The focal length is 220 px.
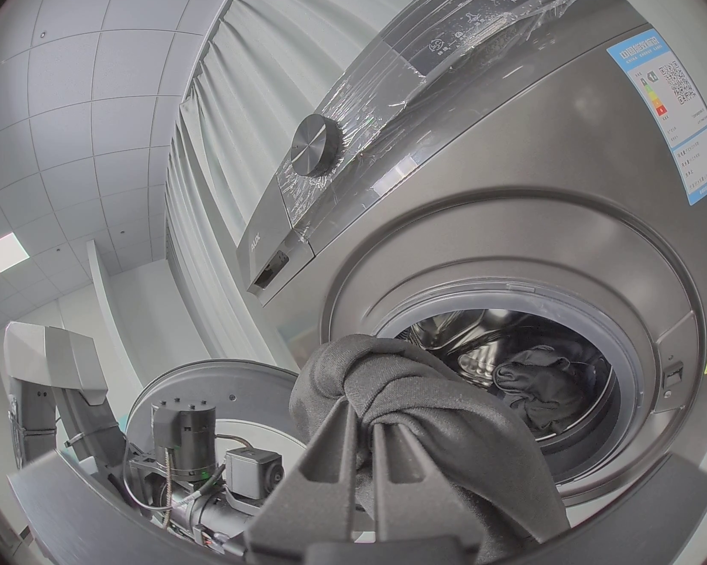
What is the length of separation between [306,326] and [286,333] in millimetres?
71

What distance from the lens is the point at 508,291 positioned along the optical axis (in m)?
0.145

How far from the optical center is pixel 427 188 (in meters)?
0.152

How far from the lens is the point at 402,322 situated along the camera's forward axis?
0.700 ft

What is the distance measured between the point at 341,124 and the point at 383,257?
12.8cm

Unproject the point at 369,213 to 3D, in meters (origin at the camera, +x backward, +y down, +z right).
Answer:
(-0.189, -0.061, 0.014)

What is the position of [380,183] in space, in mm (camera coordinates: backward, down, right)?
(-172, -81, 22)

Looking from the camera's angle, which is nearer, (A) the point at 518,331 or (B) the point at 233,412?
(B) the point at 233,412

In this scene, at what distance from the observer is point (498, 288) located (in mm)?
149

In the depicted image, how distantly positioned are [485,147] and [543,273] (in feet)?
0.322

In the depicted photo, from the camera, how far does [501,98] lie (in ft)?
0.317

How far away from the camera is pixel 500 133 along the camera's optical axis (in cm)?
10.8

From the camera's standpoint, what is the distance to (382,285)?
0.731 feet

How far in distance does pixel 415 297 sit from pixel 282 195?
19.3cm

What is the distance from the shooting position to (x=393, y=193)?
0.553ft

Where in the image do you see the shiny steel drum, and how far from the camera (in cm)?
(452, 329), 50.5 cm

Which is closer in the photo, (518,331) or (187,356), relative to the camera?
(518,331)

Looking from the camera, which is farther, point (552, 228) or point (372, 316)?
point (372, 316)
